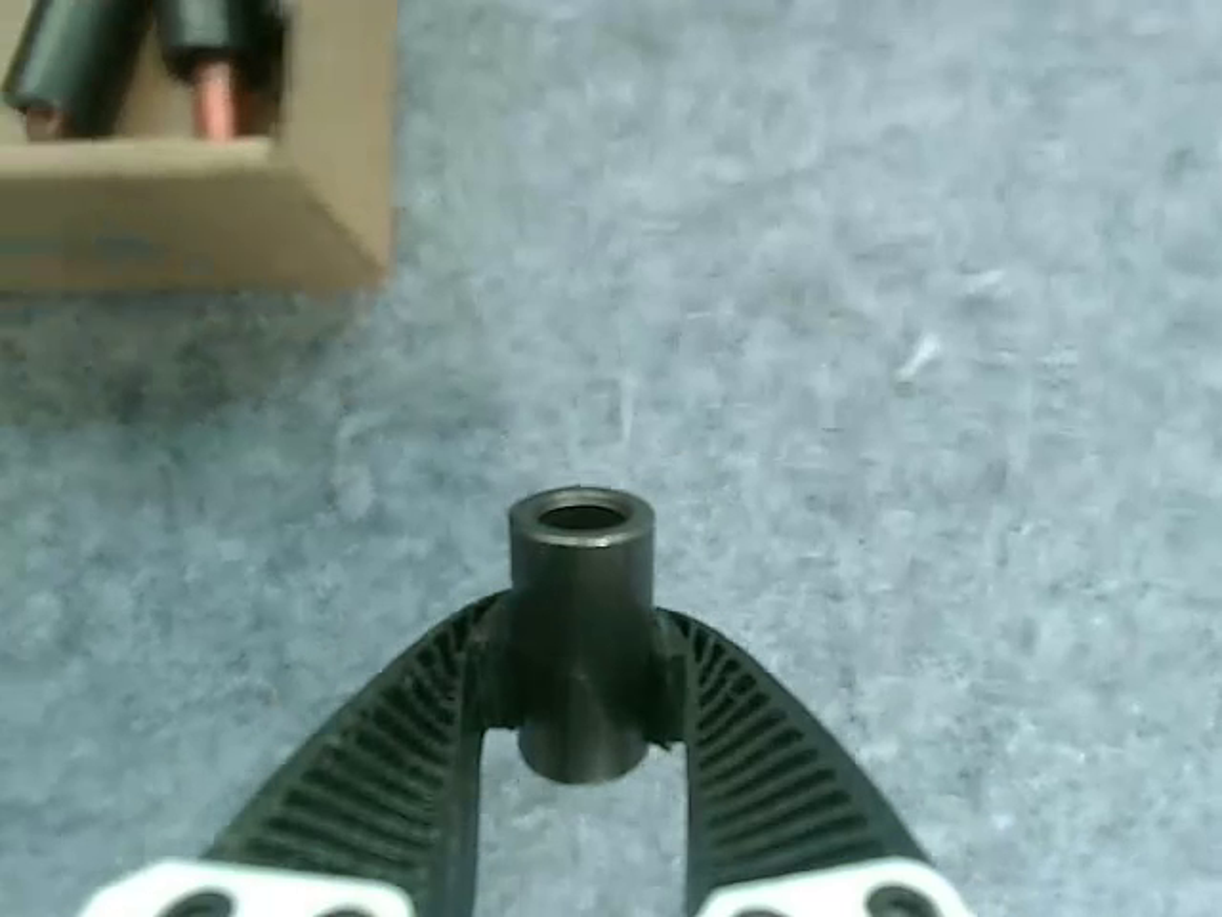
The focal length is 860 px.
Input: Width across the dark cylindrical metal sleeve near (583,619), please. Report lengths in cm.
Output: 1.9
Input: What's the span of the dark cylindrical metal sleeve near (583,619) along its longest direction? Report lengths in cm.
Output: 3.9
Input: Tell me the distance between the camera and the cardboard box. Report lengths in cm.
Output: 13.3
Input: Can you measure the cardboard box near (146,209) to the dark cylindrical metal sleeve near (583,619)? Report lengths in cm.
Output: 9.4
